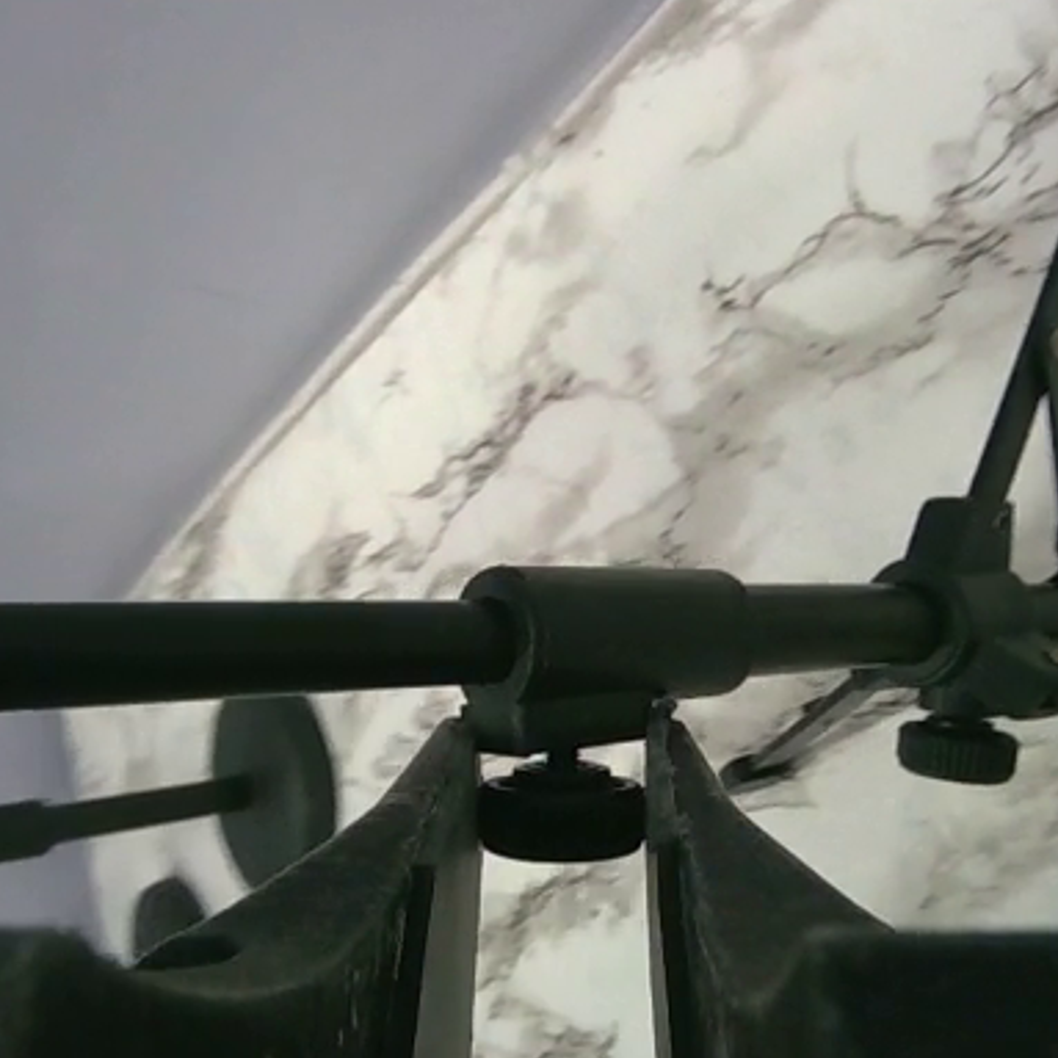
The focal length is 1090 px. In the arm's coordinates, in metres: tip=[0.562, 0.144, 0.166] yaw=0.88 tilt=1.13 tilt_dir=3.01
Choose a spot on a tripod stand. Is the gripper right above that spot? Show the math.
Tripod stand: at (609, 631)
Going straight down, the gripper lands at: (908, 706)
Offset right in the image ≈ 0.016 m, after correcting for the viewing angle (in raw pixels, the point is left of the landing spot)
Offset up in the image ≈ 0.017 m
Image right, in the arm's axes = (cos(yaw), sin(yaw)) = (cos(0.88), sin(0.88)) = (0.637, 0.771)
Image up, in the arm's axes = (-sin(yaw), cos(yaw)) = (-0.771, 0.637)
Move = offset right × image right + offset up × image up = 0.016 × (0.637, 0.771) + 0.017 × (-0.771, 0.637) = (-0.003, 0.023) m
New position = tip + move = (0.562, 0.144) + (-0.003, 0.023) = (0.559, 0.167) m
Distance to move = √((-0.003)² + 0.023²) = 0.023 m
Lined up (within 0.02 m)? 0.023 ≥ 0.02, so no
